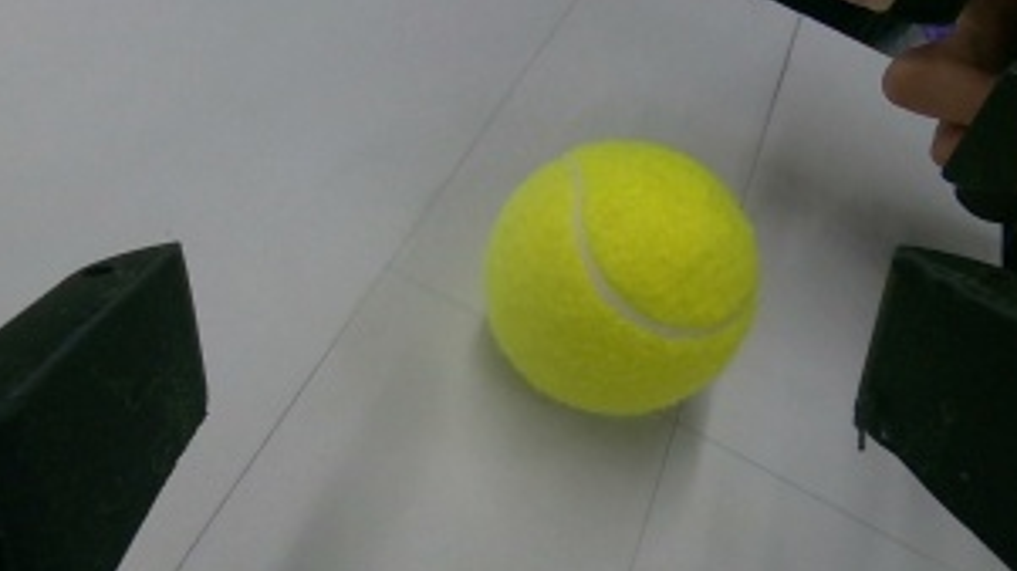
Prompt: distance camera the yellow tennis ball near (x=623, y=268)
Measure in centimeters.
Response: Close to 15cm.

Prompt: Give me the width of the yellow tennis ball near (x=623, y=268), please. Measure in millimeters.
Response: It's about 60mm across.

